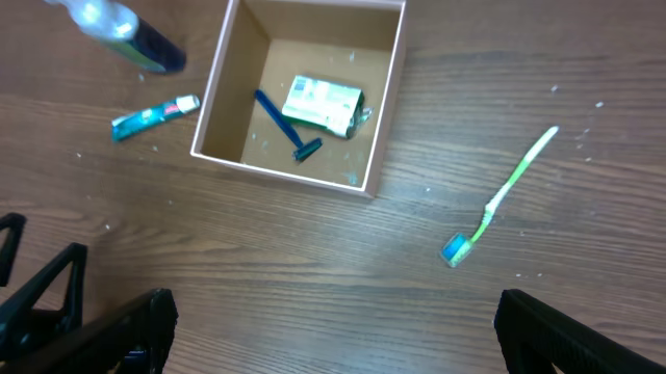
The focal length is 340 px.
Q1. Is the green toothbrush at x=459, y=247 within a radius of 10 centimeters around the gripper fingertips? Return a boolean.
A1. False

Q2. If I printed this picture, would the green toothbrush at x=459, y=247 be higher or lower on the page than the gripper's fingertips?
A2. Higher

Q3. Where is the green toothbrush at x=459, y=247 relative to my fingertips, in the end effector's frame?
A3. Right 14.2 centimeters; down 14.7 centimeters; forward 24.0 centimeters

